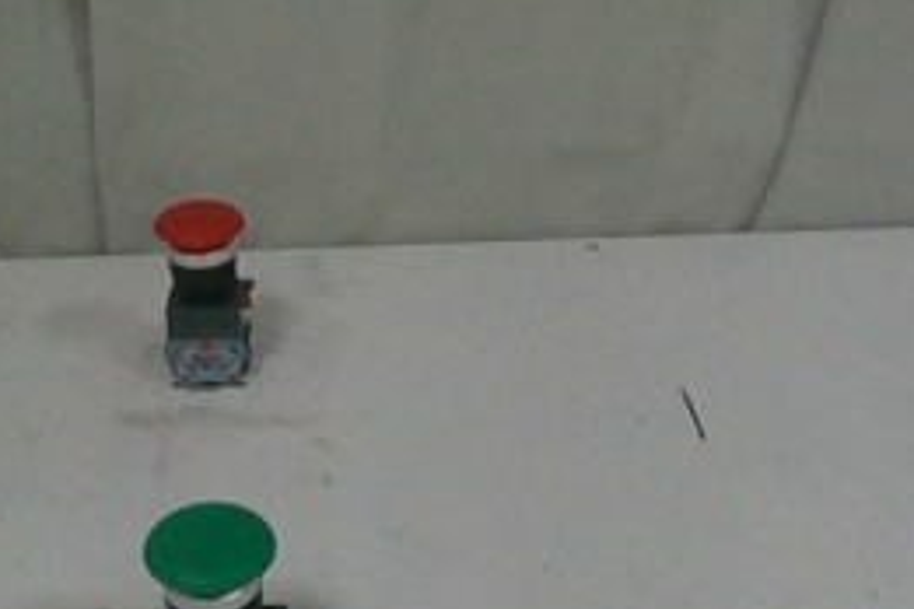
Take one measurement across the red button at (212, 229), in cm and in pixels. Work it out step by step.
Physical size ≈ 3.7 cm
Opposite edges: (155, 229), (243, 229)
Apparent size = 243 − 155 = 88 px
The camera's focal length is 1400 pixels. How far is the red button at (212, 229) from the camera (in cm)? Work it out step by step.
Depth = focal length × physical size / apparent size = 1400 × 3.7 / 88 = 58.9 cm
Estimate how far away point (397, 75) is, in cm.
66.1
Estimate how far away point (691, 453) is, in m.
0.57
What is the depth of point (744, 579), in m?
0.50
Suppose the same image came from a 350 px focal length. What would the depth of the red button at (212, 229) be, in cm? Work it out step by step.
Depth = focal length × physical size / apparent size = 350 × 3.7 / 88 = 14.7 cm
